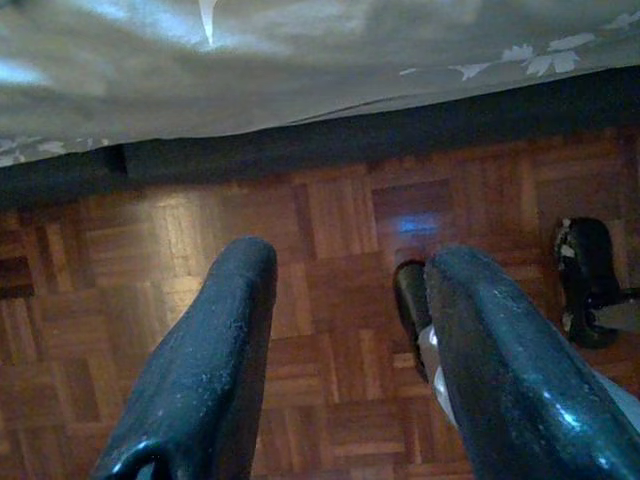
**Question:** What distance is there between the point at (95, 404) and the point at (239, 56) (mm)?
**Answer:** about 779 mm

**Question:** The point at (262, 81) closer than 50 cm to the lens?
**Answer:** yes

